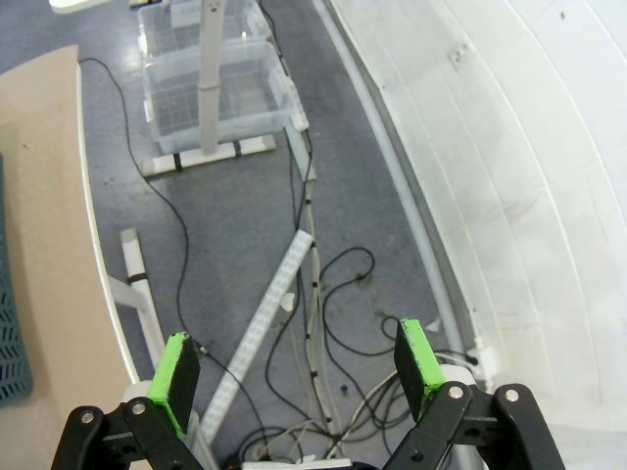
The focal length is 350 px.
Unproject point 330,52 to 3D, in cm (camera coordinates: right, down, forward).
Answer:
(8.1, -91.3, 152.0)

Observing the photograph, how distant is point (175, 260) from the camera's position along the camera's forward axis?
45.42 inches

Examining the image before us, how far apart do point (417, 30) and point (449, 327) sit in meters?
1.134

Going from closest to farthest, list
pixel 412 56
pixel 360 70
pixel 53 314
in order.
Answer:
pixel 53 314, pixel 412 56, pixel 360 70

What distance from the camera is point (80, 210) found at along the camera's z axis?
30.2 cm

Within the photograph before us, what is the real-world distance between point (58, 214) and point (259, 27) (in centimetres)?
133.3

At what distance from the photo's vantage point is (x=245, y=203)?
49.46 inches

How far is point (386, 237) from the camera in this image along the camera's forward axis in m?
1.353

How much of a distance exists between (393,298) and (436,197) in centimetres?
41.7

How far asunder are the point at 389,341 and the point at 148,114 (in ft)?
3.907

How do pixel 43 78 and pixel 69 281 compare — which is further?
pixel 43 78

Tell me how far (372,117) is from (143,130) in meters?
0.950

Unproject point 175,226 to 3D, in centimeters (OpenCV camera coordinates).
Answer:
(-47.8, -6.5, 117.9)

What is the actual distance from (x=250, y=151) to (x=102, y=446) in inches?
50.59

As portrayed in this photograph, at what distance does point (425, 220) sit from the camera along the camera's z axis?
4.490 feet

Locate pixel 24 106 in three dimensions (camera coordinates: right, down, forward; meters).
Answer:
(-0.351, -0.169, 0.303)

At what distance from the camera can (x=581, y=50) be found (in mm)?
575

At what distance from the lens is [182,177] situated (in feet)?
4.013

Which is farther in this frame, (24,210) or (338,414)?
(338,414)

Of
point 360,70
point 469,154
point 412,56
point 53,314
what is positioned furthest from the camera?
point 360,70

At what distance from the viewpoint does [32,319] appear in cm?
26.6

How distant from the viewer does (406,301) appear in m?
1.312
